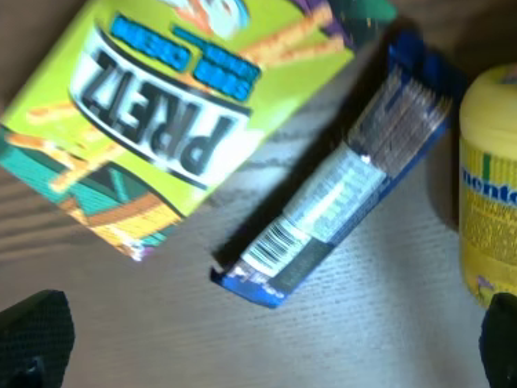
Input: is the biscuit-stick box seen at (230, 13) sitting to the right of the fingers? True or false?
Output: false
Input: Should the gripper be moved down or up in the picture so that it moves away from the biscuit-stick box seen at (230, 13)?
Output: down
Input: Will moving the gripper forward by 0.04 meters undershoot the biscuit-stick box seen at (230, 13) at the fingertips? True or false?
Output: true
